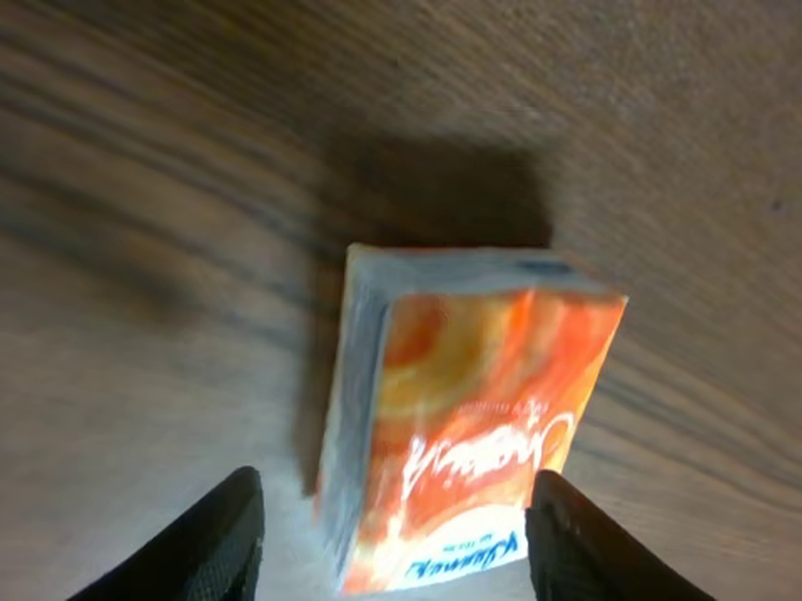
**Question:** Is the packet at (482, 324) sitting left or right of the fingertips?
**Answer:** Right.

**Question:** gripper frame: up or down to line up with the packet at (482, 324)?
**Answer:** Up.

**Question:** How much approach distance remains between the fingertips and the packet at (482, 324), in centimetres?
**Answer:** 0.9 centimetres.

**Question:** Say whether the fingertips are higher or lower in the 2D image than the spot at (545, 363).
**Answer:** Lower.

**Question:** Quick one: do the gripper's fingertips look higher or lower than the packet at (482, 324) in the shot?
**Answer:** Lower.

